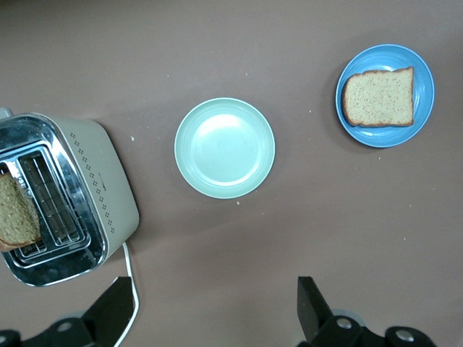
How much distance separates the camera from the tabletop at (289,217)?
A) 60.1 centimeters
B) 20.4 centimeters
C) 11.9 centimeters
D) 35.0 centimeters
A

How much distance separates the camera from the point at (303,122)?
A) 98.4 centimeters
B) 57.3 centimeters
B

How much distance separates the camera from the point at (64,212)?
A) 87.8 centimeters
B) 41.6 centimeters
B

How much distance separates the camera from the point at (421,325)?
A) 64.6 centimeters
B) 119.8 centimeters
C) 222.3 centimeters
A

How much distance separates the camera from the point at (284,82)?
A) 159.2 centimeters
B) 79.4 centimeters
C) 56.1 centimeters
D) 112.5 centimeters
C

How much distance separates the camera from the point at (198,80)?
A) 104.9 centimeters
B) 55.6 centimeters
B

